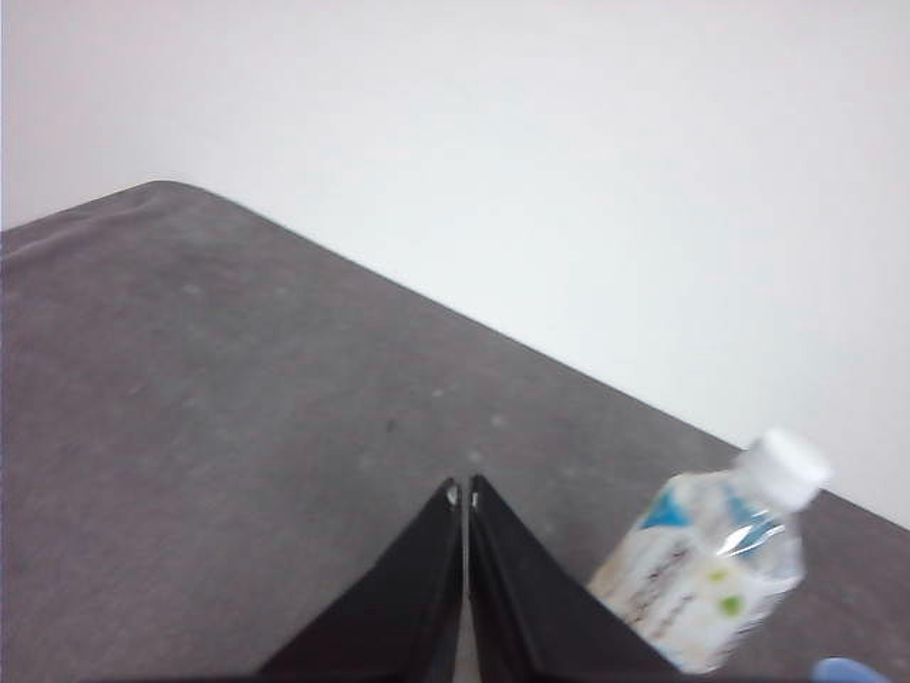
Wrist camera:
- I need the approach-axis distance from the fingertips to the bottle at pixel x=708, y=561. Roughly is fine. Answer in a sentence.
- The bottle at pixel x=708, y=561 lies ahead of the gripper tips, along the gripper axis, by 11 cm.
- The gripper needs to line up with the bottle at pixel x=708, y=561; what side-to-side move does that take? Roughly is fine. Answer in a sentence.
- To line the gripper up with the bottle at pixel x=708, y=561, it needs to move 10 cm to the right.
